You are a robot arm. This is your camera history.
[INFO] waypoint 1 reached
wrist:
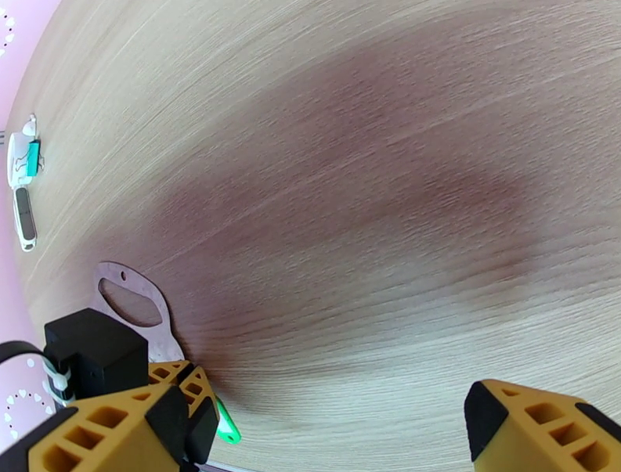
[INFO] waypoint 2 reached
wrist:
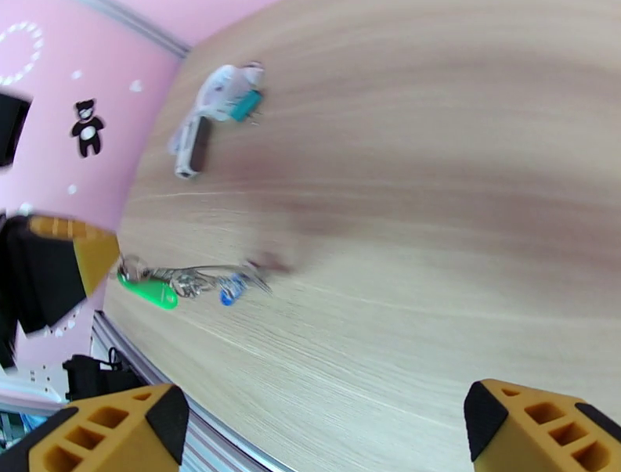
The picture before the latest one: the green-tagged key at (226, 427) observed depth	8.5 inches.
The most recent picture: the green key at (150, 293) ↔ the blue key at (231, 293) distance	6.4 inches.
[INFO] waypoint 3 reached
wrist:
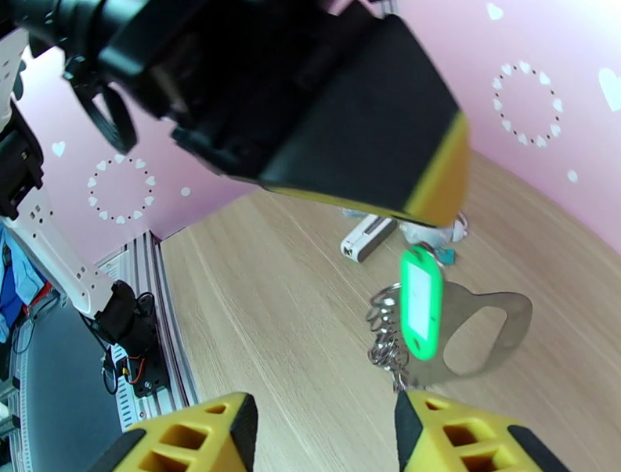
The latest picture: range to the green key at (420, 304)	4.6 inches.
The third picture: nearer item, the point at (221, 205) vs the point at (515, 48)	The point at (515, 48).
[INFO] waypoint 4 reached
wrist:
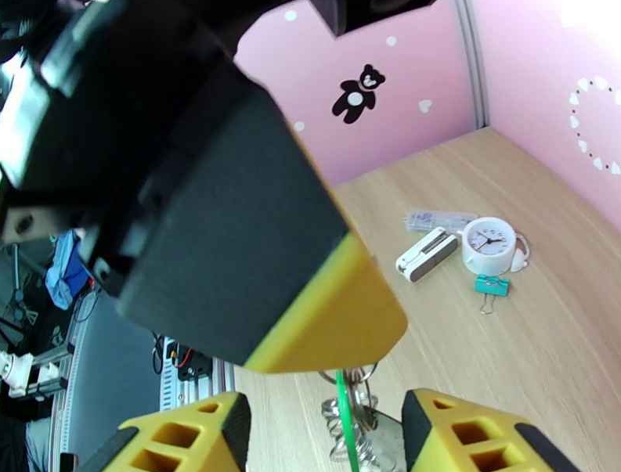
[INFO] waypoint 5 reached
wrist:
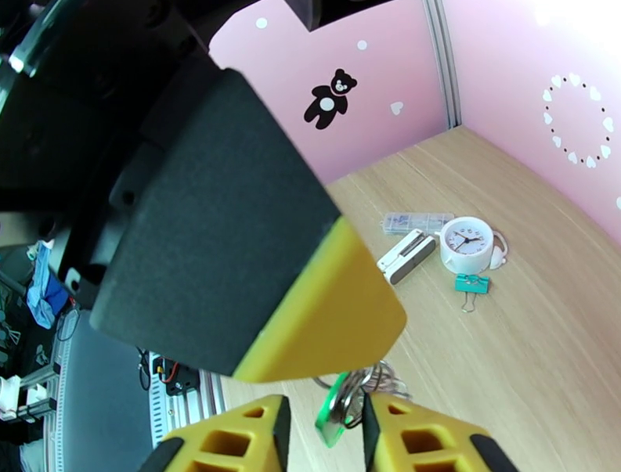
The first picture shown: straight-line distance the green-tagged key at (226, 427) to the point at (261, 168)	7.6 inches.
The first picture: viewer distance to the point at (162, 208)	8.0 inches.
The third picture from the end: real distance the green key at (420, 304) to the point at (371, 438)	11.7 inches.
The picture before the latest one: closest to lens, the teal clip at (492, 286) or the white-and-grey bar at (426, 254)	The teal clip.
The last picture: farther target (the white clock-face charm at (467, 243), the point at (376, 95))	The point at (376, 95).
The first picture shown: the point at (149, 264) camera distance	8.7 inches.
